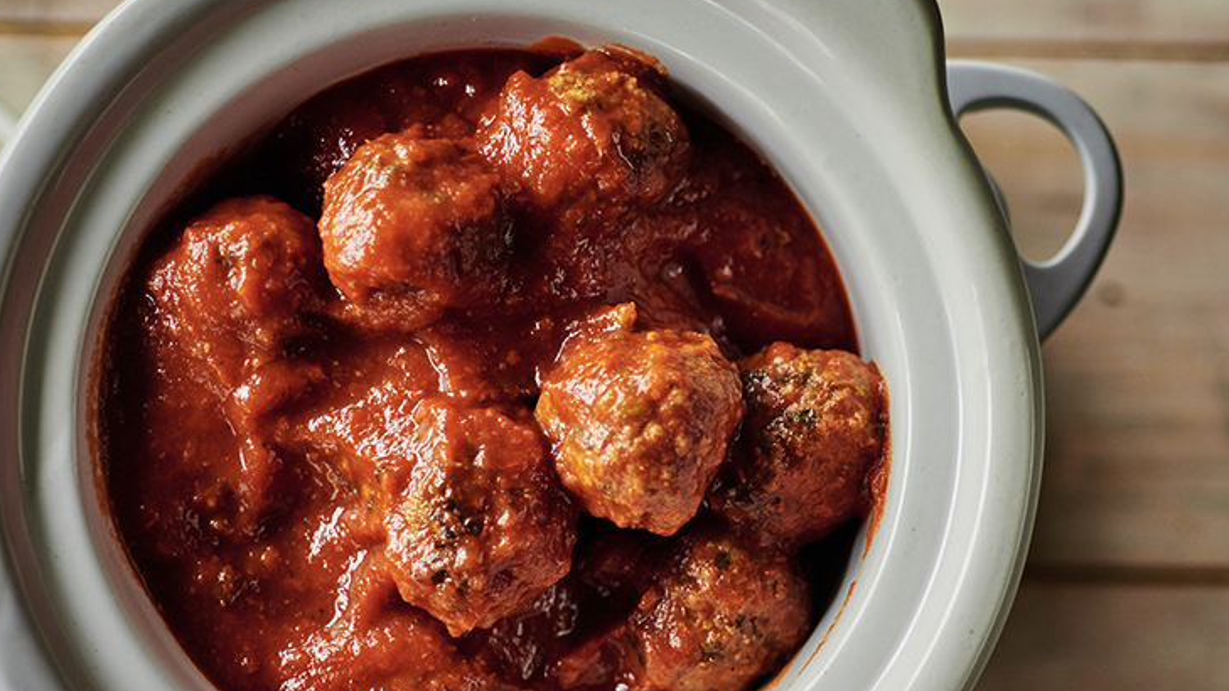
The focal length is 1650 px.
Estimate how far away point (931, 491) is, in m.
0.34
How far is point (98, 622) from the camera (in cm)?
32.9
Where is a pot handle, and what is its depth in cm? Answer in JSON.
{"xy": [1096, 177], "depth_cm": 37.5}
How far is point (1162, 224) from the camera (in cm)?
45.4
